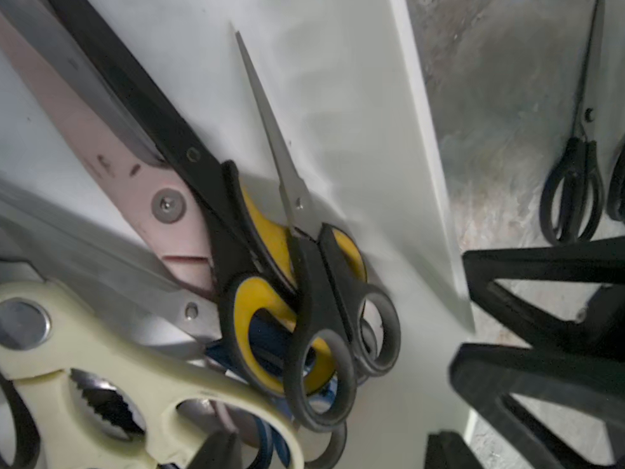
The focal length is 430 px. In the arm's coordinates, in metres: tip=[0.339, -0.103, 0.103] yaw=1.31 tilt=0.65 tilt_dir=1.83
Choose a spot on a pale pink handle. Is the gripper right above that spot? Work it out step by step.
Pale pink handle: pixel (132, 182)
Spot straight below the gripper: (229, 335)
Gap right in the picture ≈ -0.025 m
Gap up in the picture ≈ 0.051 m
Picture right, in the arm's axes = (cos(yaw), sin(yaw)) = (cos(1.31), sin(1.31)) = (0.258, 0.966)
Picture up, in the arm's axes = (-sin(yaw), cos(yaw)) = (-0.966, 0.258)
Move = gap right × picture right + gap up × picture up = -0.025 × (0.258, 0.966) + 0.051 × (-0.966, 0.258) = (-0.056, -0.011) m
Goal = tip + move = (0.339, -0.103) + (-0.056, -0.011) = (0.283, -0.114) m
Length of the move = √((-0.056)² + (-0.011)²) = 0.057 m
Lined up (within 0.02 m)? 0.057 ≥ 0.02, so no
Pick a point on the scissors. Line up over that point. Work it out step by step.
Scissors: pixel (572, 176)
Spot straight below the gripper: (229, 335)
Gap right in the picture ≈ 0.262 m
Gap up in the picture ≈ 0.036 m
Picture right, in the arm's axes = (cos(yaw), sin(yaw)) = (cos(1.31), sin(1.31)) = (0.258, 0.966)
Picture up, in the arm's axes = (-sin(yaw), cos(yaw)) = (-0.966, 0.258)
Move = gap right × picture right + gap up × picture up = 0.262 × (0.258, 0.966) + 0.036 × (-0.966, 0.258) = (0.033, 0.262) m
Goal = tip + move = (0.339, -0.103) + (0.033, 0.262) = (0.372, 0.159) m
Length of the move = √(0.033² + 0.262²) = 0.264 m
Lined up before the move (within 0.02 m)? 0.264 ≥ 0.02, so no
